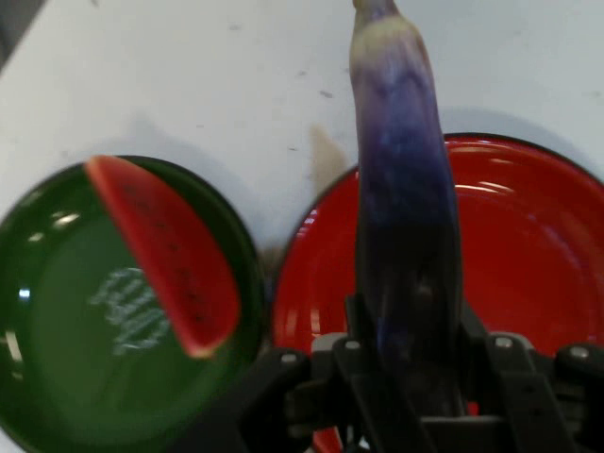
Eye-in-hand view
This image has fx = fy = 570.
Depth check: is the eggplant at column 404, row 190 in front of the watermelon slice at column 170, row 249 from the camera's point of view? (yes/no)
yes
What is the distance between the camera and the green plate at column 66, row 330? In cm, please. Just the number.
43.2
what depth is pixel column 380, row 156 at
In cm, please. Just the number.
16.7
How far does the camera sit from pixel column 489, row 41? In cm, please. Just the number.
42.6
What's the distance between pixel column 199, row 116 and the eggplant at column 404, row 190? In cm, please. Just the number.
32.0
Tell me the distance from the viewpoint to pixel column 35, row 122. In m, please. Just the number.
0.471
